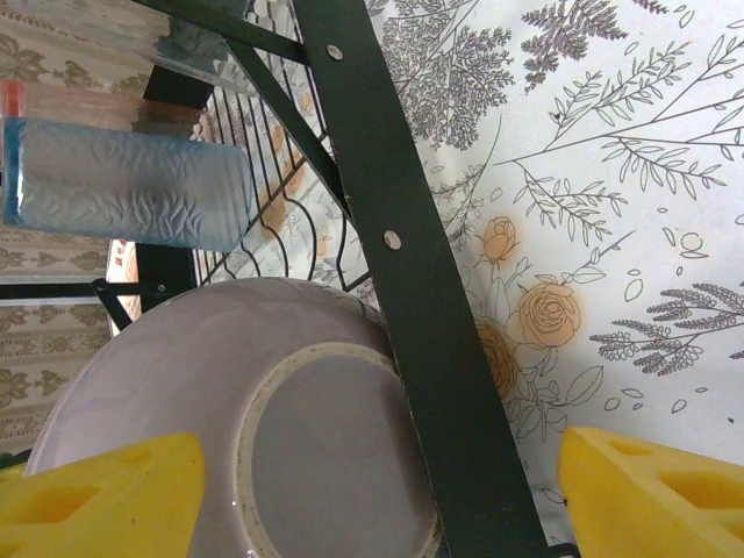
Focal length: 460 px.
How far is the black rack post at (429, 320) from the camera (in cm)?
18.4
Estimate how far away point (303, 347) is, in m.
0.142
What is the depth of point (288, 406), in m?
0.130
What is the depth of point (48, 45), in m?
0.494
